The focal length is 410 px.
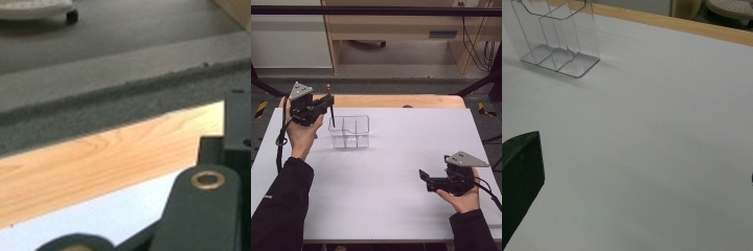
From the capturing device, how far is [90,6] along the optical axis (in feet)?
6.423

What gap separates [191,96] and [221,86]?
128 millimetres

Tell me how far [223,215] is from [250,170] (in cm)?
1.8

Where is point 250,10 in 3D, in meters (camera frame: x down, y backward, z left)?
(-0.501, -1.709, -0.534)

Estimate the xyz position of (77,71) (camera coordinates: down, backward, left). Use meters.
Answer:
(-0.198, -1.574, 0.166)

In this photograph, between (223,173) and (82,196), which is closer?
(223,173)

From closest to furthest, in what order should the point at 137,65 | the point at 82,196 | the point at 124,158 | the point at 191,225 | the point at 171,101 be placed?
1. the point at 191,225
2. the point at 82,196
3. the point at 124,158
4. the point at 171,101
5. the point at 137,65

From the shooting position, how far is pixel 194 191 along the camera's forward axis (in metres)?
0.068

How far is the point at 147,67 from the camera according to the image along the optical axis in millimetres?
1570

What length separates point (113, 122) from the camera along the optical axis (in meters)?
1.351

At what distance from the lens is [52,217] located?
35.3 cm

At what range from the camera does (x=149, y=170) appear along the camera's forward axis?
15.96 inches

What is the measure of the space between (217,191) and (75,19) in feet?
6.072

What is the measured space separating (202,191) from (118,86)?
143.0 centimetres

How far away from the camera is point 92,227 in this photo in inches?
13.46

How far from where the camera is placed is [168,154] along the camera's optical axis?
41.9 cm

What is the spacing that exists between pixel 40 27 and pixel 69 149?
1.480m

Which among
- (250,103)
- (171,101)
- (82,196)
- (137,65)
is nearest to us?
(250,103)

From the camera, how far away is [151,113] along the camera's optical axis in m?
1.376

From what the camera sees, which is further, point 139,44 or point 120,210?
point 139,44

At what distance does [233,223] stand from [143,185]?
0.311 meters

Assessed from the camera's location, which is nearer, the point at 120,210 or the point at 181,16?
the point at 120,210

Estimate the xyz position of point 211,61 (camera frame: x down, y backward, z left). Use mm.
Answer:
(-248, -1582, -335)
